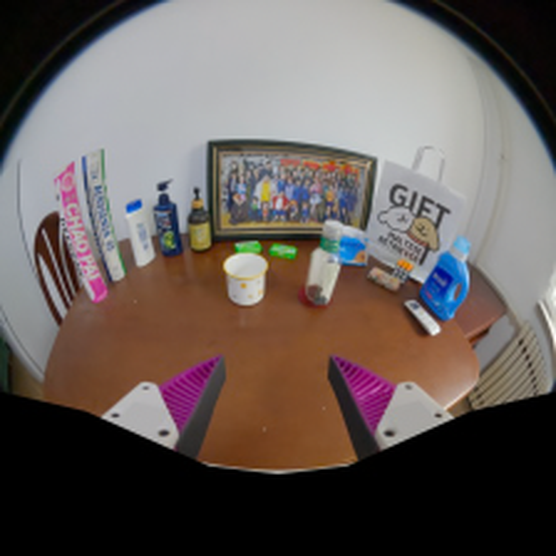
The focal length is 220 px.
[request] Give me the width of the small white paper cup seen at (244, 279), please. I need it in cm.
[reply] roughly 7.9 centimeters
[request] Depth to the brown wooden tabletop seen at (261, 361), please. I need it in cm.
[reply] Depth: 38.5 centimeters.
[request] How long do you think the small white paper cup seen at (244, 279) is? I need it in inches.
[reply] It's 4.7 inches long.
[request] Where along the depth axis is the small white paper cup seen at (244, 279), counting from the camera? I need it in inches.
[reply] Depth: 17.2 inches.
